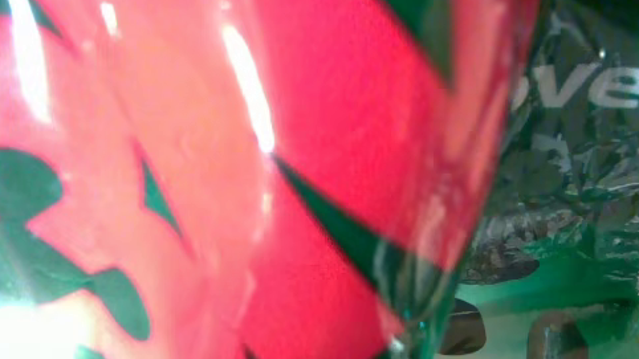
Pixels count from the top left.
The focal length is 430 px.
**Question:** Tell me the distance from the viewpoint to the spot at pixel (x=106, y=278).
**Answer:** By my estimate, the spot at pixel (x=106, y=278) is 1.8 in from the camera.

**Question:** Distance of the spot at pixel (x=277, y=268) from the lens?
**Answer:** From where the picture was taken, the spot at pixel (x=277, y=268) is about 1.6 in away.

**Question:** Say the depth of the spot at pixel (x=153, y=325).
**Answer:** Seen from the camera, the spot at pixel (x=153, y=325) lies at a depth of 1.8 in.

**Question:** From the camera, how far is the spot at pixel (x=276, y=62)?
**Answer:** In camera coordinates, the spot at pixel (x=276, y=62) has a depth of 1.5 in.

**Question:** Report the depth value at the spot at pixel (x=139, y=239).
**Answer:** The camera sees the spot at pixel (x=139, y=239) at a depth of 1.8 in.

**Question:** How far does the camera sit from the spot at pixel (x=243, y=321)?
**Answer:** The spot at pixel (x=243, y=321) has a depth from the camera of 1.7 in.

